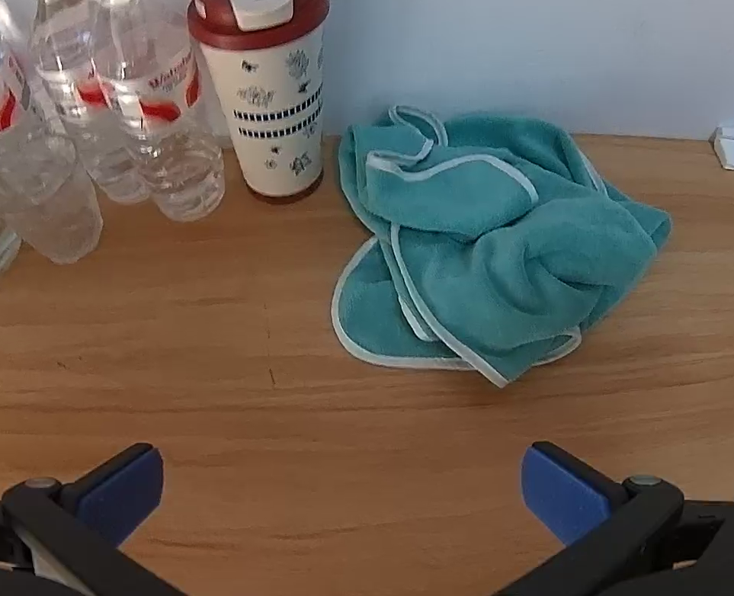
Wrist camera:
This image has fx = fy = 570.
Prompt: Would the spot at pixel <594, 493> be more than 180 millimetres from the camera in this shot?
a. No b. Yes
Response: a.

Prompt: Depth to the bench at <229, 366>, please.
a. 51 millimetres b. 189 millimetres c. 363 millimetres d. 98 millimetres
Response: c.

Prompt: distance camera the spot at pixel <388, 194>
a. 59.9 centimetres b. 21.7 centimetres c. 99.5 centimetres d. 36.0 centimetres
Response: d.

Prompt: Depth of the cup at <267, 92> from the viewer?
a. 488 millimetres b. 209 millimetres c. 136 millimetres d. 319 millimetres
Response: d.

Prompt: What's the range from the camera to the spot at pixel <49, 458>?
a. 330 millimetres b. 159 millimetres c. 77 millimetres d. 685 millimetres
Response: a.

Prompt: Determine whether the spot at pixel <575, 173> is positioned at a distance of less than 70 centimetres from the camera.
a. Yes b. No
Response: a.

